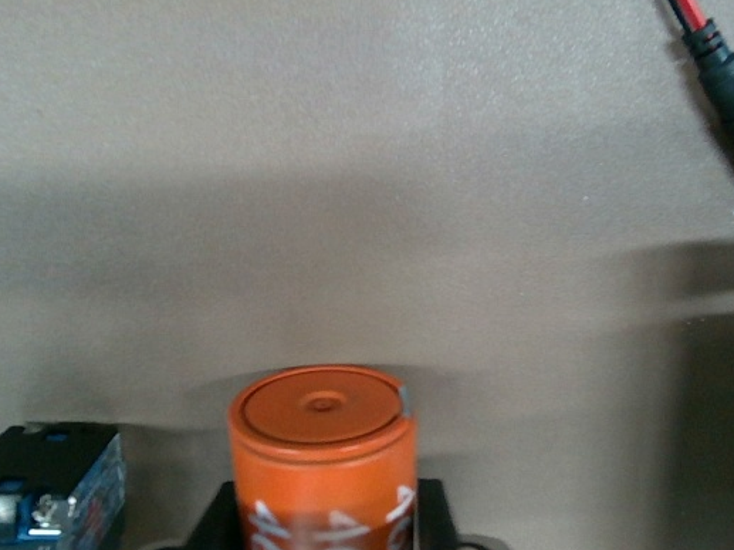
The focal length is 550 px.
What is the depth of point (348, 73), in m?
0.13
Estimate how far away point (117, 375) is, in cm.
15.1
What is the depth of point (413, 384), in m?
0.16
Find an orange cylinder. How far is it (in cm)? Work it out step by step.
Pixel: (324, 437)
Edge pixels: (239, 500), (413, 500)
Apparent span = 413 - 239 = 174 px
Real span ~ 4.1 cm
Distance from the camera = focal length * real span / apparent span = 550 * 4.1 / 174 = 13.0 cm
